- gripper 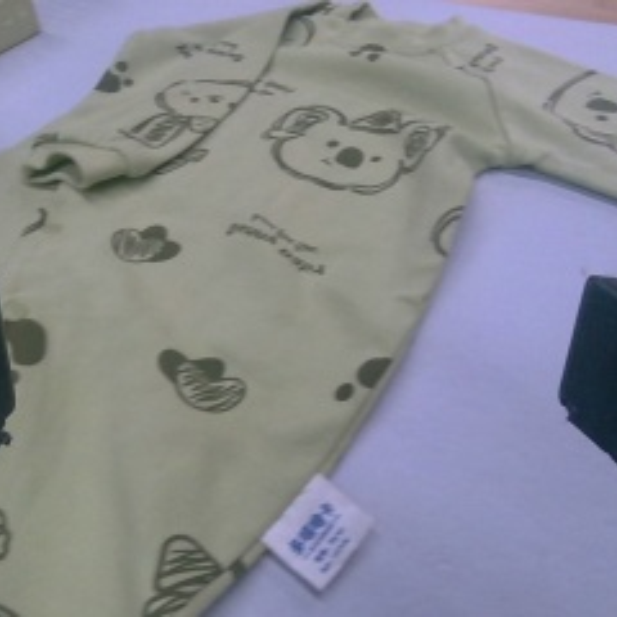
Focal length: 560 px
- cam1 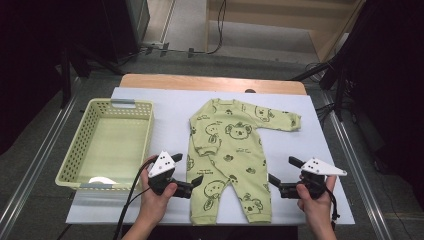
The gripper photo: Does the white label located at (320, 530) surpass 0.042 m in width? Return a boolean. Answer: false
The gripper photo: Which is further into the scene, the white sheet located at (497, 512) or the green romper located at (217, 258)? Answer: the green romper
